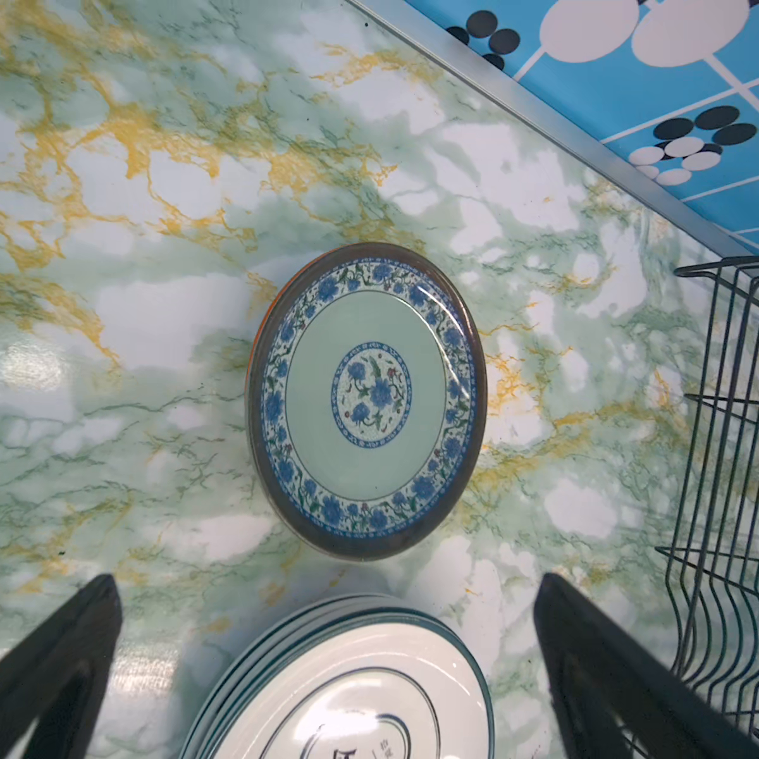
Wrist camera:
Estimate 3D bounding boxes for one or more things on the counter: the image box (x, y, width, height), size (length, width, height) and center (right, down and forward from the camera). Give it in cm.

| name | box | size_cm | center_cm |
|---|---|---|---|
| blue floral plate | [246, 243, 240, 316] | [14.9, 14.3, 4.4] | [-0.6, 0.8, 24.0] |

